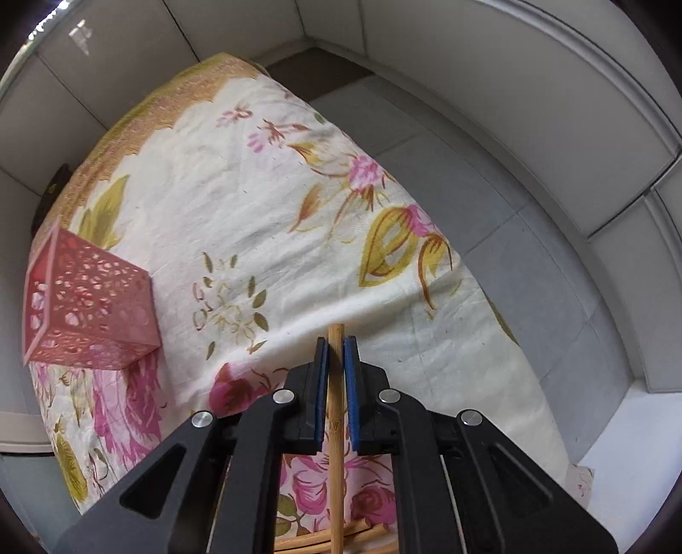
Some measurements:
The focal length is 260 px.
From this vantage point, how far off is point (206, 288) (centimeters)?
16.8

How far is point (444, 77) from where the picture was taken (centimeters)?
41.2

Find the depth of point (141, 225). In centimeters, please.
20.0

Can you tell how far point (301, 79) is from the camera (centimeters)?
69.3

Which one's nearer, point (227, 454) or point (315, 329)?
point (227, 454)

Tell me if point (249, 396) is beyond 20 cm from the camera.
No

What's the 3D distance point (227, 454) to point (249, 396) (centimeters)?
8.8

How far do you reckon point (301, 79) is from point (444, 77) (centimeters)?
51.4

